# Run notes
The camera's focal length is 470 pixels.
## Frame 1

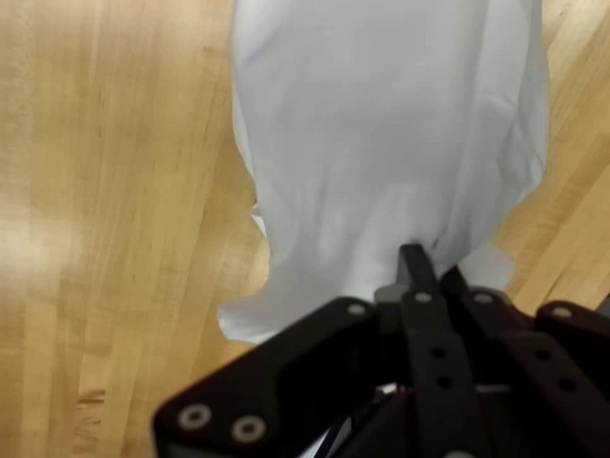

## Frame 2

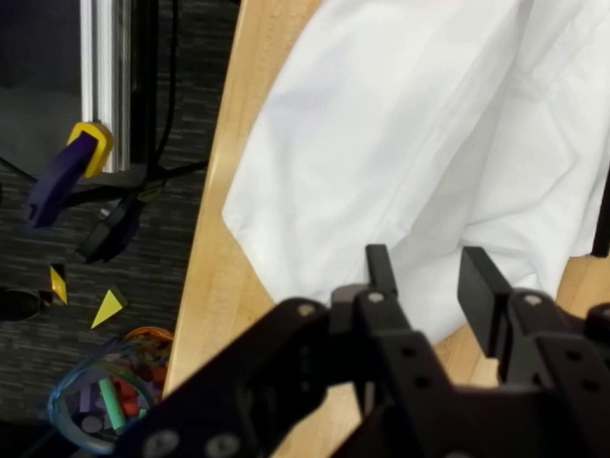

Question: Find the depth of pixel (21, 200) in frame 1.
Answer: 39 cm.

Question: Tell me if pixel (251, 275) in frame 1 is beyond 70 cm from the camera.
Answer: No.

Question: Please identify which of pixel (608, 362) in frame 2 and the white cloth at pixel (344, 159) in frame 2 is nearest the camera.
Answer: Pixel (608, 362) in frame 2.

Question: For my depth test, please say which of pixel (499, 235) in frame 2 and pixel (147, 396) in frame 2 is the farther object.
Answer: Pixel (147, 396) in frame 2.

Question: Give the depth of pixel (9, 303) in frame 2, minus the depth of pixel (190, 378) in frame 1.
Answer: 111 cm.

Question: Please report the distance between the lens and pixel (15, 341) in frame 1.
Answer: 47 cm.

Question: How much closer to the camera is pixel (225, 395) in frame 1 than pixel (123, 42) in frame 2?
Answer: 29 cm.

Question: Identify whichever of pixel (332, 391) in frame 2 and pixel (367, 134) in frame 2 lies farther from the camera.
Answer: Pixel (332, 391) in frame 2.

